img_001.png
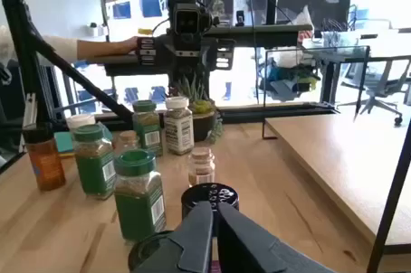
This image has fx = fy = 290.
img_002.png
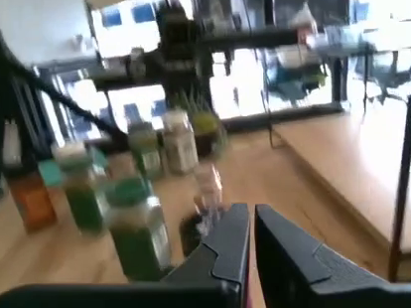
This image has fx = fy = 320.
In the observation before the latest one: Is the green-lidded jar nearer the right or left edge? left
